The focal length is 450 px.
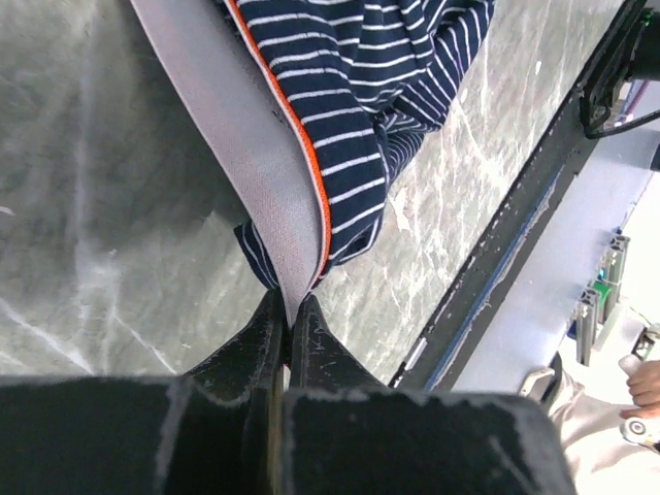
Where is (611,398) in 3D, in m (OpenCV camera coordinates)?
(0.706, 0.380, 1.132)

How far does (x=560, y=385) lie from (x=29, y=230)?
1.167m

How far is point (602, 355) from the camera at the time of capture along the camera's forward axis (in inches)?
40.55

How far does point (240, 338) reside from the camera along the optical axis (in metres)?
0.099

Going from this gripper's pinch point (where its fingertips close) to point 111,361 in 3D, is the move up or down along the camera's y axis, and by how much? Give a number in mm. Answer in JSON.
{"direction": "down", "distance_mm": 25}

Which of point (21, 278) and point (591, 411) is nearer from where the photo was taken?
point (21, 278)

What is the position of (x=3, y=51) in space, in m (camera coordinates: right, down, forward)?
(-0.084, -0.051, 0.111)

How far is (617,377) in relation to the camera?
3.494ft

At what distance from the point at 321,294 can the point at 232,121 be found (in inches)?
5.83

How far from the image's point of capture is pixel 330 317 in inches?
10.33

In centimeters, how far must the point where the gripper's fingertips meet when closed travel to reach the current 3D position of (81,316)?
7.5

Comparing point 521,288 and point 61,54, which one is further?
point 521,288

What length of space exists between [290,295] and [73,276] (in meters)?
0.079

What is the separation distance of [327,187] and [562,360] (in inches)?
43.62

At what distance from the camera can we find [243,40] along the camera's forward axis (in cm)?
11.5

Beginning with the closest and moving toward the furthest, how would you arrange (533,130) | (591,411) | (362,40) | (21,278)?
(21,278), (362,40), (533,130), (591,411)

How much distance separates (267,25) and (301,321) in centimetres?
7.7

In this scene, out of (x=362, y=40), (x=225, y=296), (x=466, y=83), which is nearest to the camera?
(x=362, y=40)

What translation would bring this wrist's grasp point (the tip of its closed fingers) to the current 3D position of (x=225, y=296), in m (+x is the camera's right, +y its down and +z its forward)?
(-0.035, 0.003, 0.048)

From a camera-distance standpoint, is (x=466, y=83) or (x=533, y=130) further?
(x=533, y=130)

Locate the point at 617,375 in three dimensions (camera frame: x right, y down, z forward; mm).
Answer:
(675, 302, 1059)

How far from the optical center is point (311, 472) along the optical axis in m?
0.030

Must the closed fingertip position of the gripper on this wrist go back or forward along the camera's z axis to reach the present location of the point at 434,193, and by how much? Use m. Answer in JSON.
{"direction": "forward", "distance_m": 0.150}

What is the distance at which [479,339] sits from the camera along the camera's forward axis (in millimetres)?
460

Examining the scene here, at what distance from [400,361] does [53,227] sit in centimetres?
28.0

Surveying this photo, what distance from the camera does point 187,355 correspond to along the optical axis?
19.2cm

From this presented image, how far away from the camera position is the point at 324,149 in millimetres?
116
